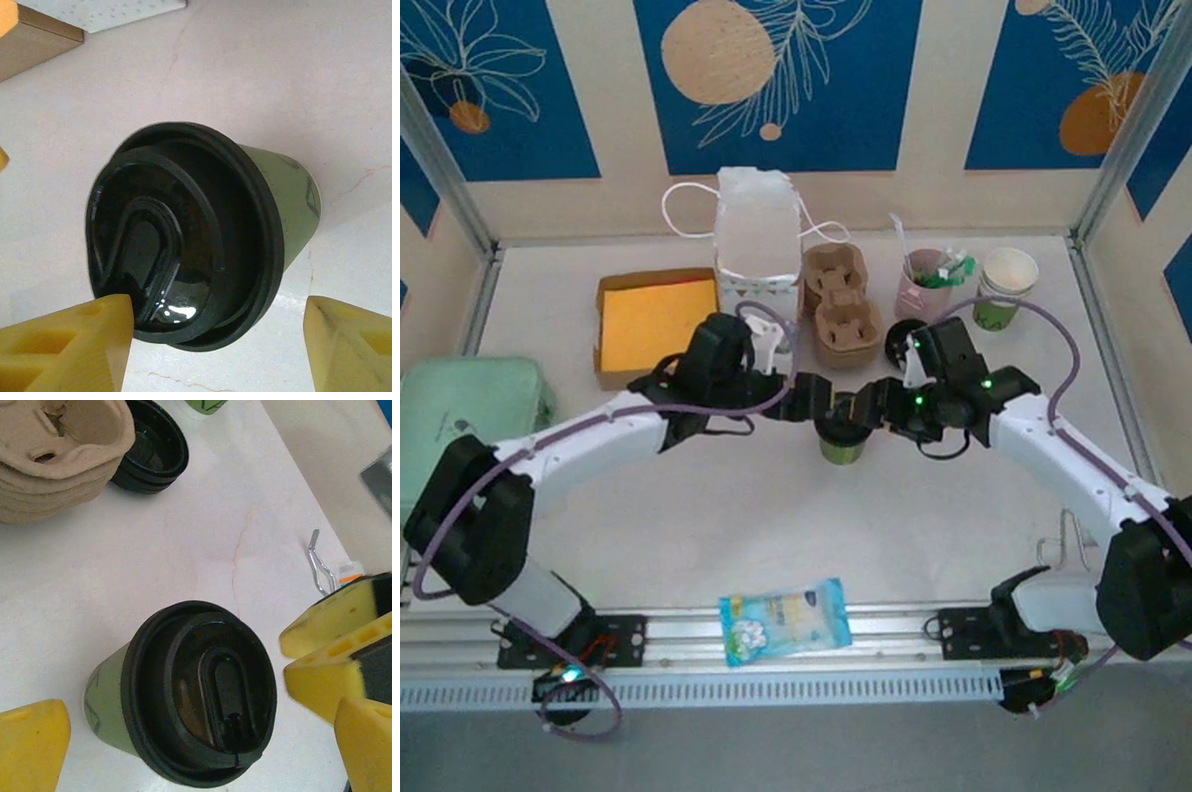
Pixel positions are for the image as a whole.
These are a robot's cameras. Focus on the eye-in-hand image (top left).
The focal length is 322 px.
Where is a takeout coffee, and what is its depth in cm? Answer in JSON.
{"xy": [199, 238], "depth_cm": 10.3}
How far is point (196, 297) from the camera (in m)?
0.106
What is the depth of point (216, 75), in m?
0.228
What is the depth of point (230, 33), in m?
0.218
